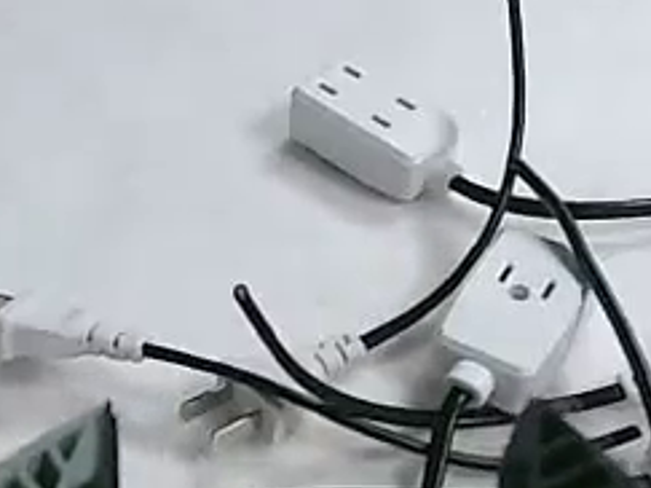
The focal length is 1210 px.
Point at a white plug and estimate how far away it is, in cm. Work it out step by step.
Position in the image: (515, 317)
Edges: (460, 292), (565, 351)
Size in pixels = √((565 - 460)² + (351 - 292)²) = 120 px
True size ≈ 3.0 cm
Depth = focal length × true size / size in pixels = 1210 × 3.0 / 120 = 30.2 cm
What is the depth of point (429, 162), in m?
0.360
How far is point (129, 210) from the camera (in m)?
0.370
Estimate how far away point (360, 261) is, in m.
0.350
